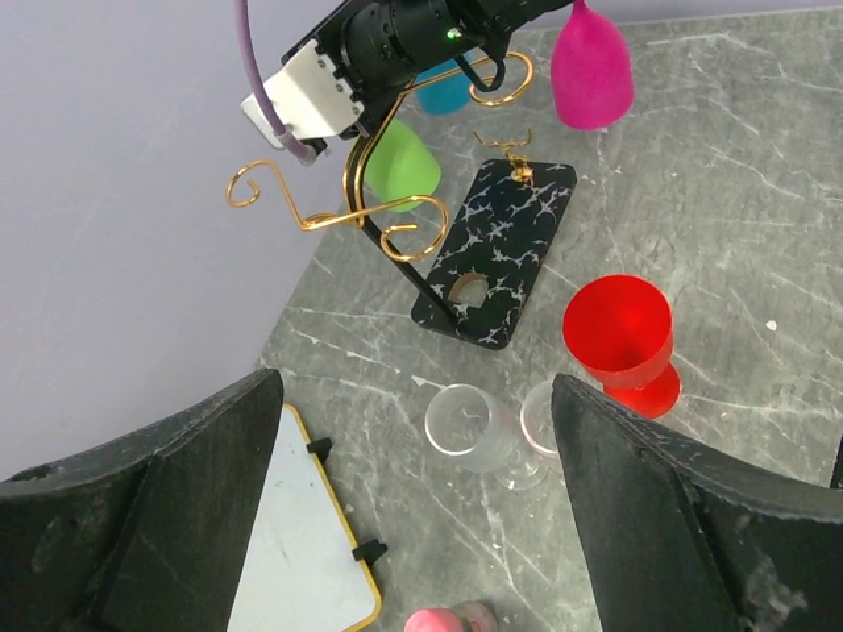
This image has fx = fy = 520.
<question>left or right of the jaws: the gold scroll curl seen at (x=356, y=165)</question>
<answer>Left.</answer>
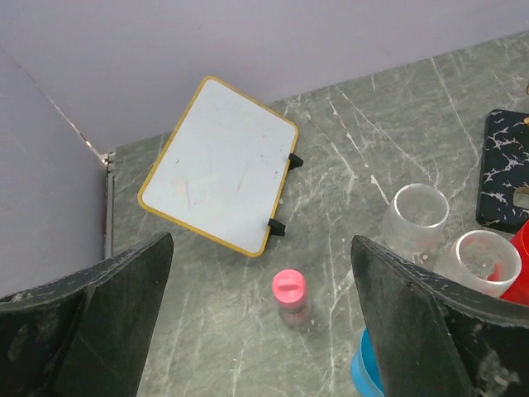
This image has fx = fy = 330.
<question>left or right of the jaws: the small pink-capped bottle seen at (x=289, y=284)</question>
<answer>Right.</answer>
